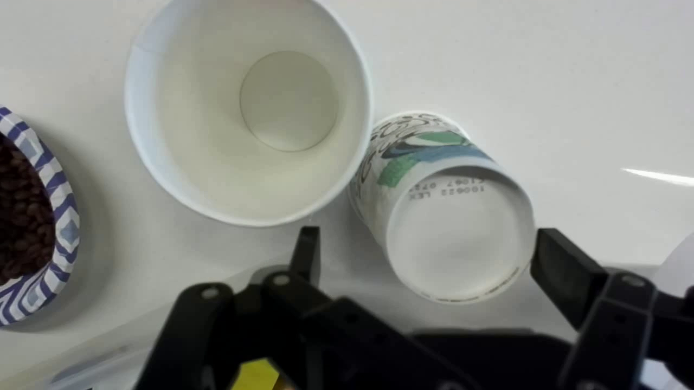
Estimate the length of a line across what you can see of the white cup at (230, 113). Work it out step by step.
Actual size ≈ 8.8 cm
Edge pixels: (126, 113), (371, 113)
Size in pixels = 371 − 126 = 245 px
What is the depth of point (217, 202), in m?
0.15
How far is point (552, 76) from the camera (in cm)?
25.2
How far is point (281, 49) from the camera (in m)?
0.23
